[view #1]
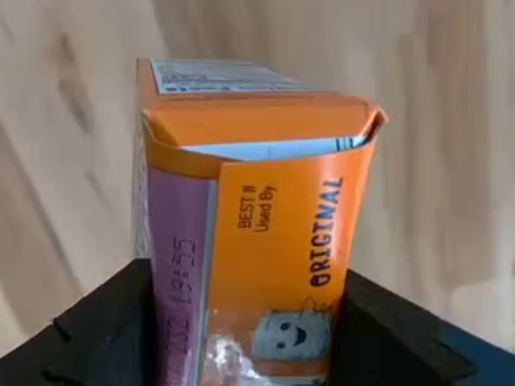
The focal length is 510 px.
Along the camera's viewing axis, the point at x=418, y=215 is 32.3 cm out.
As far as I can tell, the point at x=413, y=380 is 6.7 cm from the camera.
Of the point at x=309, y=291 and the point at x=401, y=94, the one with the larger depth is the point at x=401, y=94.
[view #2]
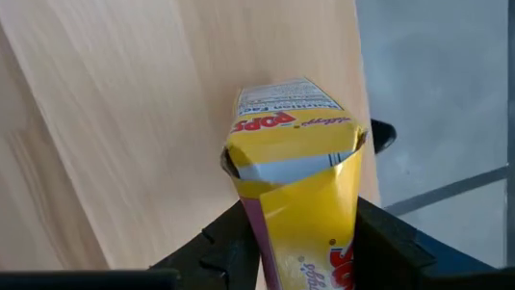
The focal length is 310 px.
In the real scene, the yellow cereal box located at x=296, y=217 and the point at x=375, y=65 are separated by 130.5 cm, point to point.
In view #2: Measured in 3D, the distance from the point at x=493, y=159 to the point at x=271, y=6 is 174.4 cm.
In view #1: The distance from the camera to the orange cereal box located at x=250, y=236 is 8.0 cm.
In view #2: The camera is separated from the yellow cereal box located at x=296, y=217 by 7.2 cm.
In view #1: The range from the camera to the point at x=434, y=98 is 29.6 cm.
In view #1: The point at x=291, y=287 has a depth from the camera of 8.4 cm.
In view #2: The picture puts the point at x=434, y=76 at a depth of 130.7 cm.
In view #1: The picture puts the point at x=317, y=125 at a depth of 8.0 cm.
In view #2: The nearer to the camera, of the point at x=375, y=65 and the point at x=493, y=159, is the point at x=375, y=65.
